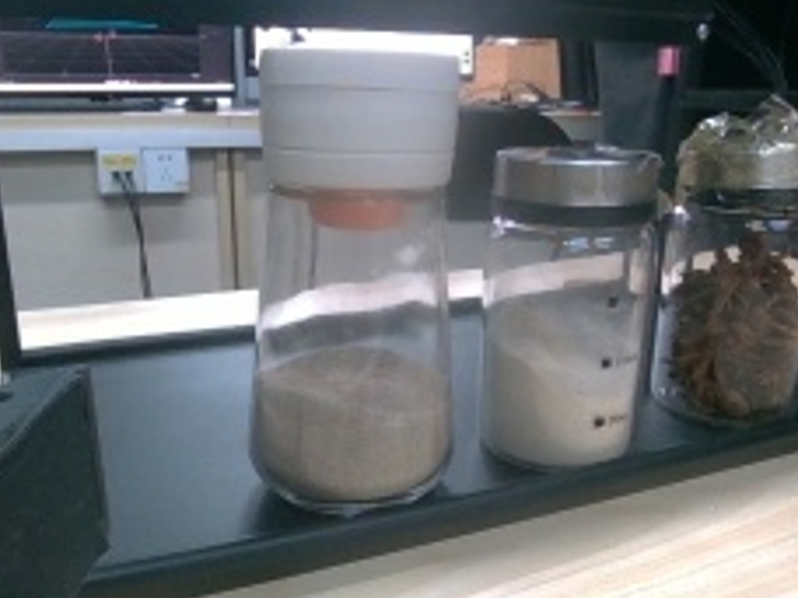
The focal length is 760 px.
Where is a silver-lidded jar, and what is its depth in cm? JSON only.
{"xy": [565, 305], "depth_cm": 26.3}
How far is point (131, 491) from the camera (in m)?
0.26
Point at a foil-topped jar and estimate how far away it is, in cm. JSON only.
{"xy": [743, 285], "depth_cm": 32.4}
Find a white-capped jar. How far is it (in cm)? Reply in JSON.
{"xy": [351, 285], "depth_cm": 22.3}
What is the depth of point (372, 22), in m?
0.38
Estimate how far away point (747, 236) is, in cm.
32.1
